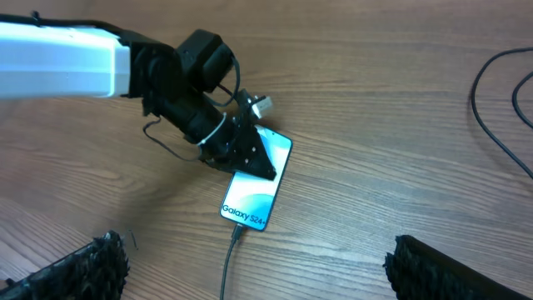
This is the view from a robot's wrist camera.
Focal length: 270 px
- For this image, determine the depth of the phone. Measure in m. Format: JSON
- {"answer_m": 0.430}
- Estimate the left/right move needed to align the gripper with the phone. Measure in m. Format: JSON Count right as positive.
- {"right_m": -0.029}
